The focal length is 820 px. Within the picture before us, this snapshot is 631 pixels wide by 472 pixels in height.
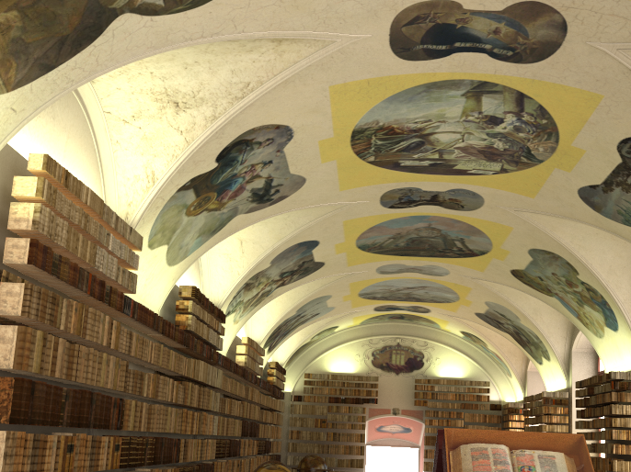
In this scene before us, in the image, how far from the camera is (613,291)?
19889 millimetres

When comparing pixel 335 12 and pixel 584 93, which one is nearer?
pixel 335 12

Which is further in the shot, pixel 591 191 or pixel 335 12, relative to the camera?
pixel 591 191

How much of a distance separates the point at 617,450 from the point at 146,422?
1171 cm

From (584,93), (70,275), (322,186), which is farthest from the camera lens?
(322,186)

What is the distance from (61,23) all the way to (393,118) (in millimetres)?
7140

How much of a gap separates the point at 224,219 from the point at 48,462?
7596mm

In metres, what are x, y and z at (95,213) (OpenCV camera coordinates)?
(-2.87, -0.29, 10.82)

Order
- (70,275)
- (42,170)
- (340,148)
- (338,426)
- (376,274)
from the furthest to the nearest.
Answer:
(338,426), (376,274), (340,148), (70,275), (42,170)

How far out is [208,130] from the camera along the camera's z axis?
12.6 metres

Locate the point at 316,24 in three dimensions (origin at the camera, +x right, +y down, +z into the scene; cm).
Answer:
(2, -277, 1088)

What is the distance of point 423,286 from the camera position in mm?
29385

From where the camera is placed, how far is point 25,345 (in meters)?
8.76

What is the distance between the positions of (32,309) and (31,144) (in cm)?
245

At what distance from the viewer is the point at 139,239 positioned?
12.7 metres

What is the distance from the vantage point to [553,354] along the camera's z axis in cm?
2788

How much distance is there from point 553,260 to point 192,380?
9.74 m

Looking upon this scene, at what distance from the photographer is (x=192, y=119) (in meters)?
12.5

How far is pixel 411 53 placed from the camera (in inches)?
476

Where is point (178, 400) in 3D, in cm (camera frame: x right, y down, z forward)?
(-264, 320, 1574)

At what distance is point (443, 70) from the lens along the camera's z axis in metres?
12.6

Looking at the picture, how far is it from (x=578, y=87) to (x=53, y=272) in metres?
8.09

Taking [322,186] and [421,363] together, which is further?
[421,363]
